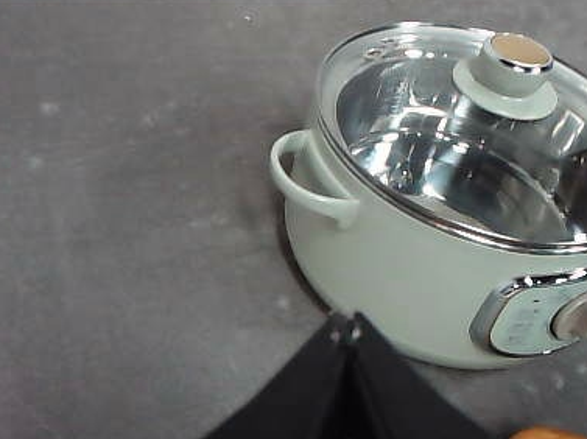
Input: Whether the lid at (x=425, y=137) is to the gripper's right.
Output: yep
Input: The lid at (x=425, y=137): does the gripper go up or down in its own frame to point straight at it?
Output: down
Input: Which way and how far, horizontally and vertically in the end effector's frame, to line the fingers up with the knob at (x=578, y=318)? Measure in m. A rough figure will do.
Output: right 0.14 m, down 0.15 m
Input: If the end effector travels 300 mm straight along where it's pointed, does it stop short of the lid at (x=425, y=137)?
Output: yep
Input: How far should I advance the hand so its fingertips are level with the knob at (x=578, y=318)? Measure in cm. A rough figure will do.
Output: 26 cm
